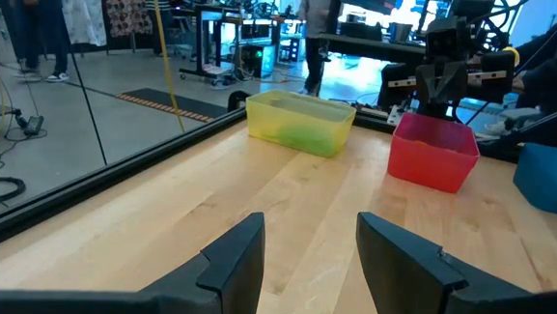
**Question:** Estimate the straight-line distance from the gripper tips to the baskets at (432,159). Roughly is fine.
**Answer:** 427 millimeters.

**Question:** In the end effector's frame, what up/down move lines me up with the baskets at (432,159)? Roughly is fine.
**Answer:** Down 82 millimeters.

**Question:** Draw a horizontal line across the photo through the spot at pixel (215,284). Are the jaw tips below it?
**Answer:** No.

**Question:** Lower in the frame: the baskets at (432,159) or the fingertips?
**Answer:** The fingertips.

